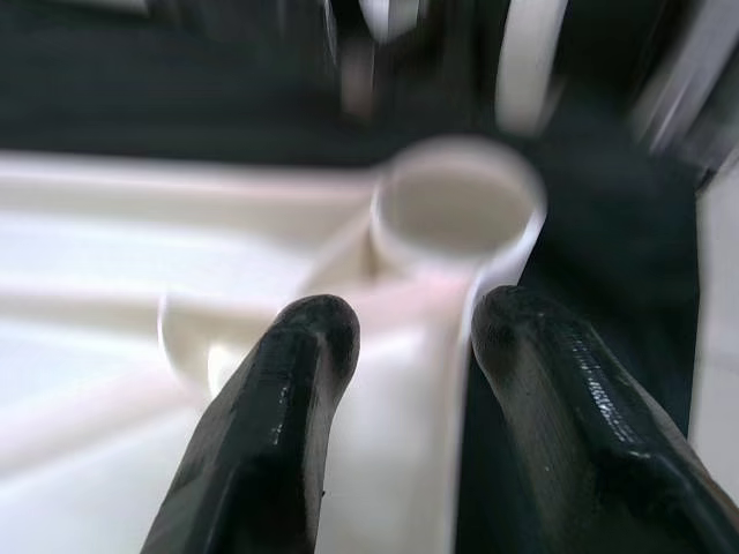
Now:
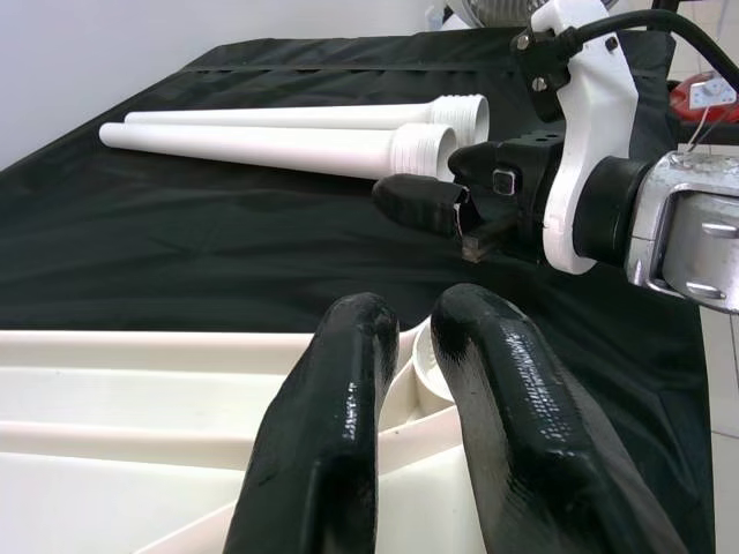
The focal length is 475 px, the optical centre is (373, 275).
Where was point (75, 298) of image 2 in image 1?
out of view
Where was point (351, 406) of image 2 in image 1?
on the gripper
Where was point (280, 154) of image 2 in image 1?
out of view
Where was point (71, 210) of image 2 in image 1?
out of view
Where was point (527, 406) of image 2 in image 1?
on the gripper
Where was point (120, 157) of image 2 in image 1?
out of view
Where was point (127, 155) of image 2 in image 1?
out of view
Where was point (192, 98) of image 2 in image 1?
out of view
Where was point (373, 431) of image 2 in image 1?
on the gripper
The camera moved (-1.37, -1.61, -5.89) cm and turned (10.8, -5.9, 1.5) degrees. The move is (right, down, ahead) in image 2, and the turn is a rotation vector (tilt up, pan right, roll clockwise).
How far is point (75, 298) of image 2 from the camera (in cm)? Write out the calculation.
In image 1: out of view, so can't triangulate
Estimated depth ~ 34.1 cm
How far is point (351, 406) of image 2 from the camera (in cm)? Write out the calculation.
In image 1: it moves with the camera, so can't triangulate
Estimated depth ~ 6.3 cm
